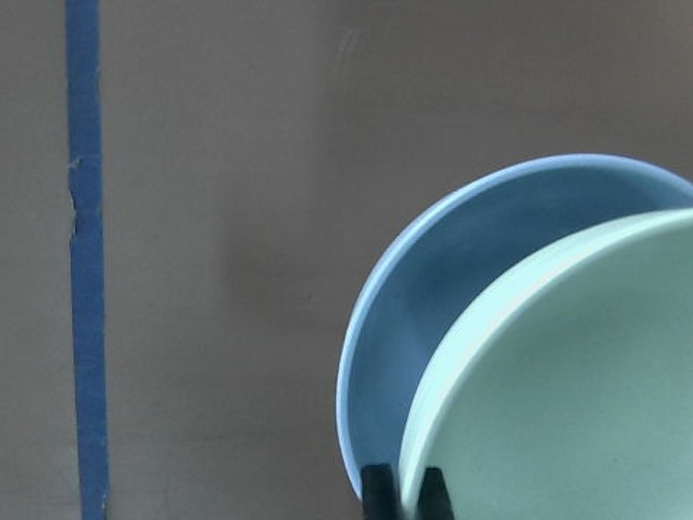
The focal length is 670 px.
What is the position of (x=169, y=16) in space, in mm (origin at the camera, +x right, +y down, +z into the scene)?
(-55, -76, 211)

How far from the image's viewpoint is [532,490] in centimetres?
18.1

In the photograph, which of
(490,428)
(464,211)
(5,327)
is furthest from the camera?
(5,327)

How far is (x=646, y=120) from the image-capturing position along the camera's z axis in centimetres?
24.0

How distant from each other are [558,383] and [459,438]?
1.18 inches

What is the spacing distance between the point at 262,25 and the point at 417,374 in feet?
0.412

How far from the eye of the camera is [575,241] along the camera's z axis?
0.148 m

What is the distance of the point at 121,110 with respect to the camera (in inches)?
8.44

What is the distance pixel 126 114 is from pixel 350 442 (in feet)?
0.407

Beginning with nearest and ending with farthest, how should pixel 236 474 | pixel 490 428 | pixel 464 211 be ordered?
1. pixel 490 428
2. pixel 464 211
3. pixel 236 474

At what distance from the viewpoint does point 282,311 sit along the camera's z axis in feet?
0.768

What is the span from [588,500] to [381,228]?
0.350ft

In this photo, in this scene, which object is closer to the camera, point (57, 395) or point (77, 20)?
point (77, 20)

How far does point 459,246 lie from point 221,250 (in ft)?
0.262

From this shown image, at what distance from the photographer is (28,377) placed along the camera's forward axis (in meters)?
0.226

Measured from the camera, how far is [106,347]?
22.8cm

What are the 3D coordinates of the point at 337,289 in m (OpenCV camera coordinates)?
(-0.003, 0.010, 0.235)

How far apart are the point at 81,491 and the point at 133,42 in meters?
0.155

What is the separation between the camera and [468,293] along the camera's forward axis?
0.222 metres

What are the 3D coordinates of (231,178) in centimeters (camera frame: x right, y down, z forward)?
(-3.8, -2.7, 22.3)

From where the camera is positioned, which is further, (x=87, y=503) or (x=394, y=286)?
(x=87, y=503)

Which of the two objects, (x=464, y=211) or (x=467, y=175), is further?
(x=467, y=175)

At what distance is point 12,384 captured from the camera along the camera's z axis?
0.226m
